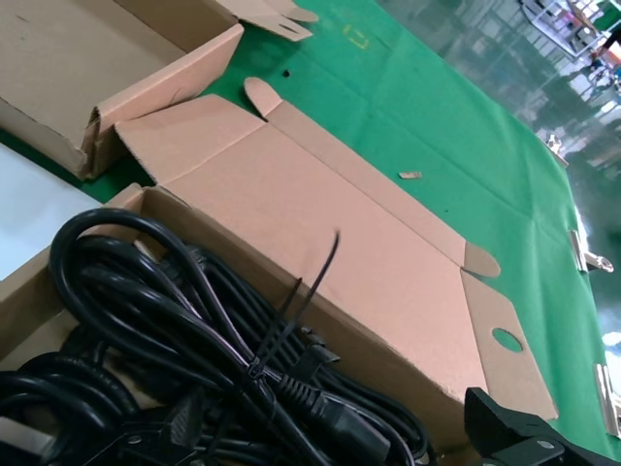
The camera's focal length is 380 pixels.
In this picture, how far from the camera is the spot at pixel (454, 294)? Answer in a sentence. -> The spot at pixel (454, 294) lies at roughly 12.2 inches from the camera.
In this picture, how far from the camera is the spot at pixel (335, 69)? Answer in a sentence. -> The spot at pixel (335, 69) lies at roughly 18.1 inches from the camera.
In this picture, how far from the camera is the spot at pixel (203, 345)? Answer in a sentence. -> The spot at pixel (203, 345) lies at roughly 6.3 inches from the camera.
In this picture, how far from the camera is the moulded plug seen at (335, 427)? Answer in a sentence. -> The moulded plug seen at (335, 427) lies at roughly 6.7 inches from the camera.
